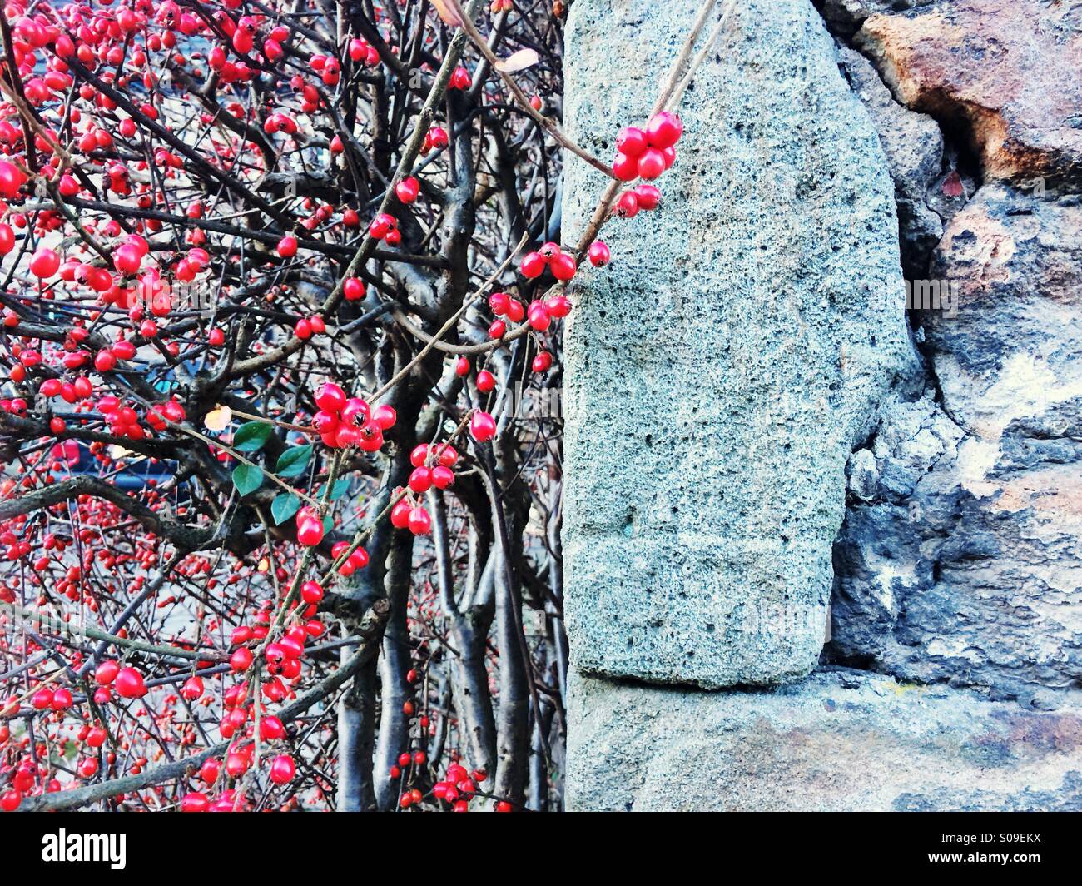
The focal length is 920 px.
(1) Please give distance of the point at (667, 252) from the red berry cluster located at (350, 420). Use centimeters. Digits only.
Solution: 9.5
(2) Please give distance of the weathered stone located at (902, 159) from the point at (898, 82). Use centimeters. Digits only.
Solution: 2.3
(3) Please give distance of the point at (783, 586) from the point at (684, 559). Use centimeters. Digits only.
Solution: 2.6
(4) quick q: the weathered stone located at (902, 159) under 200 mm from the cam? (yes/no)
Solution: No
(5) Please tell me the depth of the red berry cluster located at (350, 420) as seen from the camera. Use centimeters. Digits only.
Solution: 24.1
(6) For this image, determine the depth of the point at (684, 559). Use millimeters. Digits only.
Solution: 241
